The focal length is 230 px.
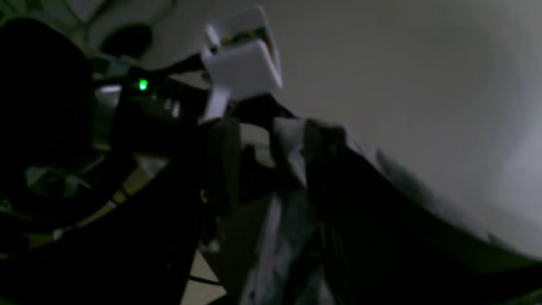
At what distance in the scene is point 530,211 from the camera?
0.191 metres

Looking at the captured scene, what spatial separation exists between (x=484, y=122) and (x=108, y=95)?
0.322 metres

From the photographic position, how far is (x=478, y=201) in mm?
202

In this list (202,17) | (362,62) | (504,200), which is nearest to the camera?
(504,200)

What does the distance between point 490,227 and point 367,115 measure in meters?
0.145

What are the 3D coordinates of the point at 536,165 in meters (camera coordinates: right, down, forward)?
(0.233, 0.011, 0.200)

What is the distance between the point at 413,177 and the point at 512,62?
15.8cm

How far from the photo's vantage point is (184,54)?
1.225 ft

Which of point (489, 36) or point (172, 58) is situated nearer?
point (489, 36)

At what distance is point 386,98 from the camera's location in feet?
0.837

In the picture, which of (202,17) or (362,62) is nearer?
(362,62)

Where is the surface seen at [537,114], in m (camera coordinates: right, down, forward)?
(0.248, -0.036, 0.211)

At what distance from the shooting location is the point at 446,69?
24.7cm

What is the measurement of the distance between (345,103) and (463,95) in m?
0.115

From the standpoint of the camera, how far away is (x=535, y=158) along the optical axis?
0.201 meters

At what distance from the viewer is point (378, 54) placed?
0.274 m

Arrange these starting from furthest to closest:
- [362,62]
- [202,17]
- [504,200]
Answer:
[202,17], [362,62], [504,200]

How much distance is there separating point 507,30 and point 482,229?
21.3cm

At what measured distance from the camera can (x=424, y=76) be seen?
251 millimetres

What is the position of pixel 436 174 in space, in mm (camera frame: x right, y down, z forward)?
(155, 20, 218)

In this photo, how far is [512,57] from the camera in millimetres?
232

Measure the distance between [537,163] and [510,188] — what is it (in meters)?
0.033
